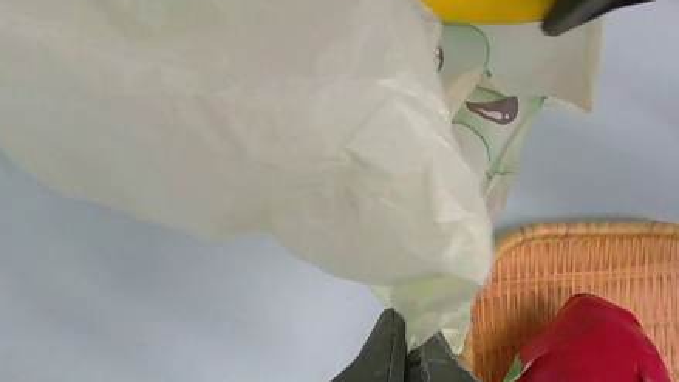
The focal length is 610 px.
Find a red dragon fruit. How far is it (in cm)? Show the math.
Location: (591, 375)
Edges: (512, 364), (662, 362)
Apparent span = sqrt((662 - 512)**2 + (364 - 362)**2) = 150 px
Real span ~ 7.9 cm
Distance from the camera = focal length * real span / apparent span = 610 * 7.9 / 150 = 32.1 cm
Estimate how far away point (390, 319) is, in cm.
13.7
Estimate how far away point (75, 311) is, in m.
0.333
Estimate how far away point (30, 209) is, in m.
0.330
